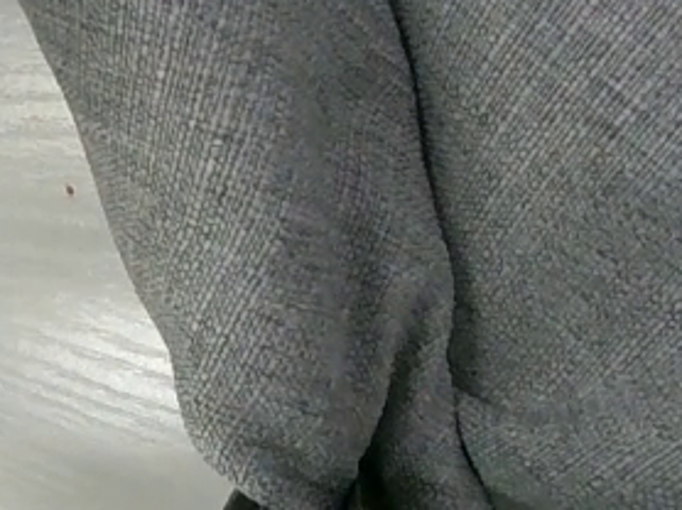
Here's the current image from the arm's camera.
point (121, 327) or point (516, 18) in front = point (516, 18)
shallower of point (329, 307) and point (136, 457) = point (329, 307)
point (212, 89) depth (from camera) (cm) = 11.9
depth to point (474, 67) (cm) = 12.8
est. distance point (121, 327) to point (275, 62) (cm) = 8.3
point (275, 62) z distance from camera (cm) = 11.9
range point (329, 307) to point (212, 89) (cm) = 3.0
